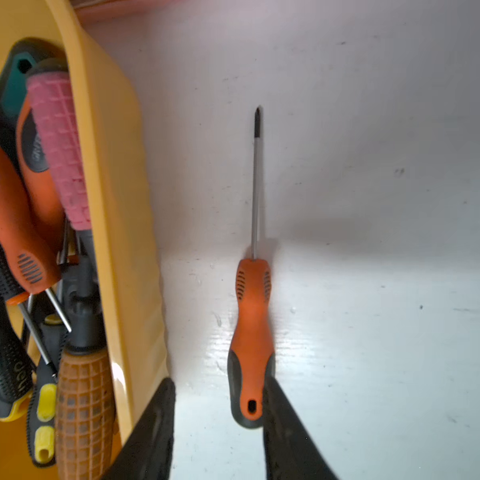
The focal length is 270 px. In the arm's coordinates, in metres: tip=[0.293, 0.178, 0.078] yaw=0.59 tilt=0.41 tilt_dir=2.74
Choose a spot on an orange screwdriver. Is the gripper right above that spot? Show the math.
Orange screwdriver: at (251, 333)
Spot straight below the gripper: (237, 329)
Error right in the image ≈ 0.007 m
Error up in the image ≈ 0.000 m
Image right, in the arm's axes = (cos(yaw), sin(yaw)) = (cos(0.59), sin(0.59)) = (0.831, 0.556)
Image up, in the arm's axes = (-sin(yaw), cos(yaw)) = (-0.556, 0.831)
Move = error right * image right + error up * image up = 0.007 * (0.831, 0.556) + 0.000 * (-0.556, 0.831) = (0.006, 0.004) m
New position = tip + move = (0.293, 0.178) + (0.006, 0.004) = (0.299, 0.182) m
Length of the move = sqrt(0.006^2 + 0.004^2) = 0.007 m
Lined up (within 0.02 m)? 0.007 < 0.02, so yes
